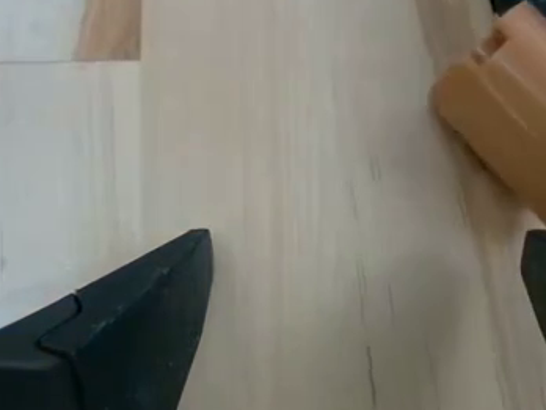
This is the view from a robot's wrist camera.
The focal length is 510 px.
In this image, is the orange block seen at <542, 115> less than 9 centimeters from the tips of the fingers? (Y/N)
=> Y
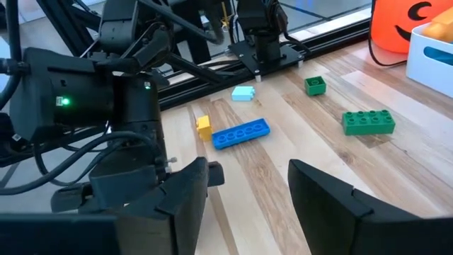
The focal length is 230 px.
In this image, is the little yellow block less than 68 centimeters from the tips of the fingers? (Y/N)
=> Y
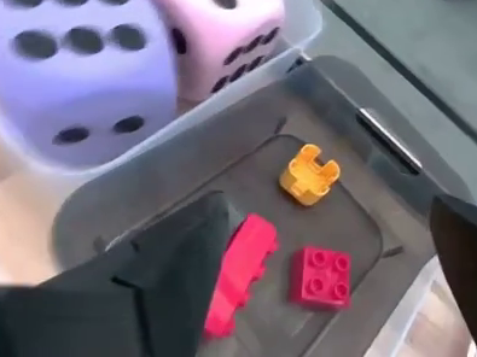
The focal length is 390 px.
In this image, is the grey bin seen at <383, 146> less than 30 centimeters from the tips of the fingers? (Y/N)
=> Y
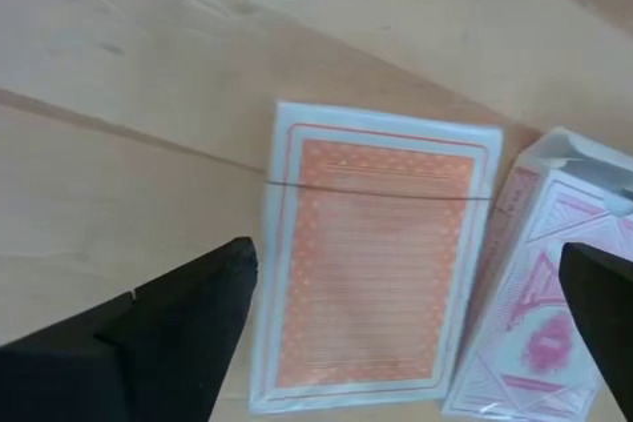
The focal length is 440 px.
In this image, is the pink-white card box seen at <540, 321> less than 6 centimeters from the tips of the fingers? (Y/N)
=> N
